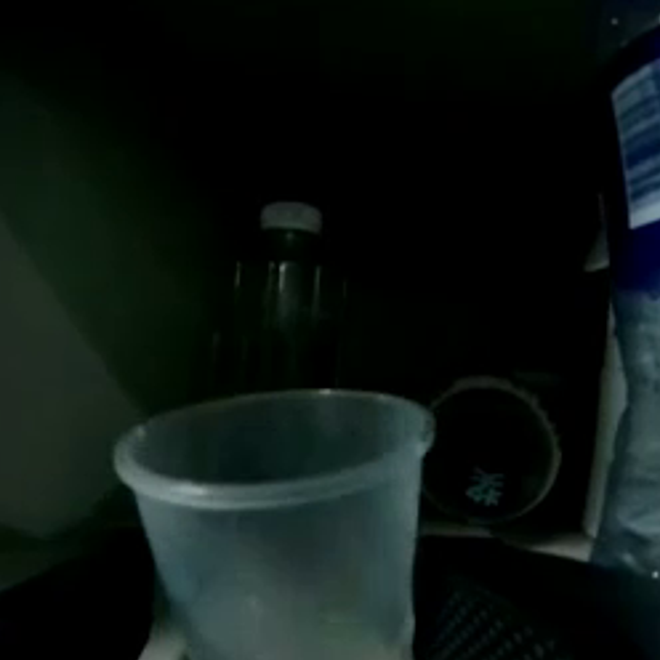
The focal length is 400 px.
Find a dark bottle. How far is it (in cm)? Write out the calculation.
Location: (280, 333)
Endpoints: (229, 295), (338, 303)
Span in the image = √((338 − 229)² + (303 − 295)²) = 109 px
True span ≈ 6.6 cm
Depth = focal length × true span ÷ span in the image = 400 × 6.6 ÷ 109 = 24.2 cm
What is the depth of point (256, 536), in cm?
6.5
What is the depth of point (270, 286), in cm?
23.3
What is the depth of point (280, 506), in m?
0.064
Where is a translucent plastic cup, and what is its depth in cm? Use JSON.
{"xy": [280, 504], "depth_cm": 6.4}
